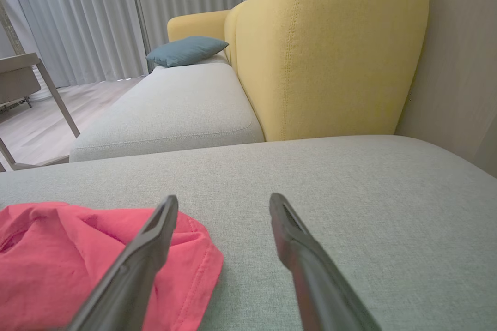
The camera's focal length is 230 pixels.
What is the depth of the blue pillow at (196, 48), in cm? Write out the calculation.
Actual span ~ 53.5 cm
Edges: (152, 61), (223, 41)
Span in pixels = sqrt((223 - 152)**2 + (61 - 41)**2) = 74 px
Distance from the camera = focal length * actual span / span in pixels = 230 * 53.5 / 74 = 166.3 cm
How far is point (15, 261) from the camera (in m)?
0.186
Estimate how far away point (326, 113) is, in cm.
51.4
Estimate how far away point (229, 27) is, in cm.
155.1
